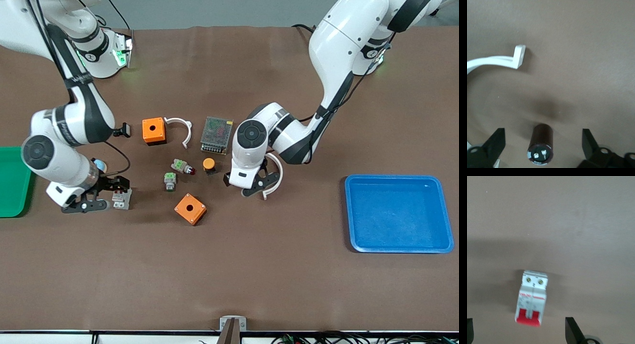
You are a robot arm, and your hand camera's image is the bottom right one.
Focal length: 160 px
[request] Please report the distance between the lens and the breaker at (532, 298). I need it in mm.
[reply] 212 millimetres from the camera.
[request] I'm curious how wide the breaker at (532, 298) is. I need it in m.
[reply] I'd say 0.038 metres.
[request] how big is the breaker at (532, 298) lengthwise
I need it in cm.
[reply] I'd put the breaker at (532, 298) at 8.5 centimetres.
